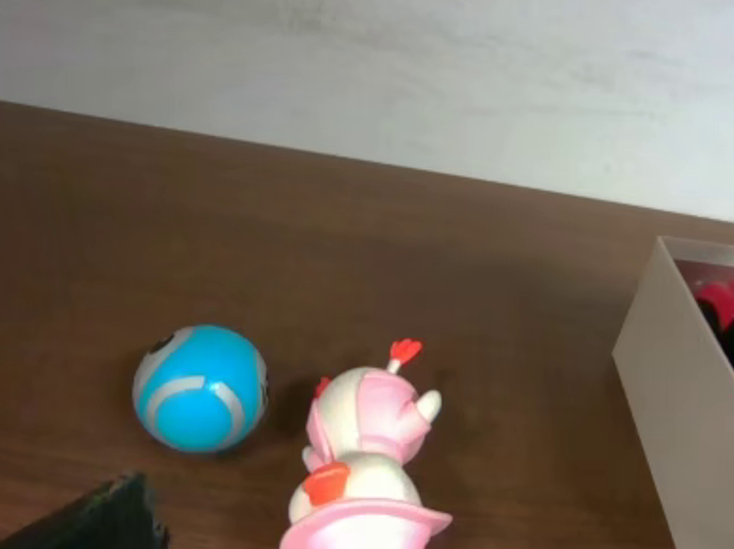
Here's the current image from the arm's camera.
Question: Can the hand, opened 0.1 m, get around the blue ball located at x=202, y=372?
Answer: yes

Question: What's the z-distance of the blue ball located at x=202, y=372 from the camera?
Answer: roughly 0.266 m

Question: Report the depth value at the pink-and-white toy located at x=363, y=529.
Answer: roughly 0.227 m

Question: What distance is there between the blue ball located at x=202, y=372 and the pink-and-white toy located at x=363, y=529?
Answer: roughly 0.100 m

